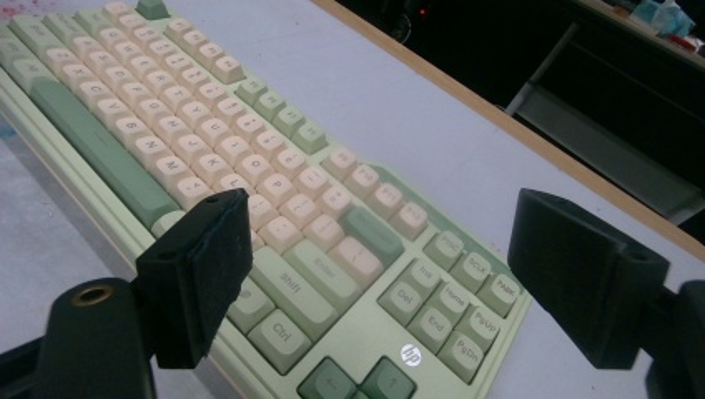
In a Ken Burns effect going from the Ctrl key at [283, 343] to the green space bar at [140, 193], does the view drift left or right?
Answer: left
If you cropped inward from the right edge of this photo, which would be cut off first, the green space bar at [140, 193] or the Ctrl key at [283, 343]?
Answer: the Ctrl key
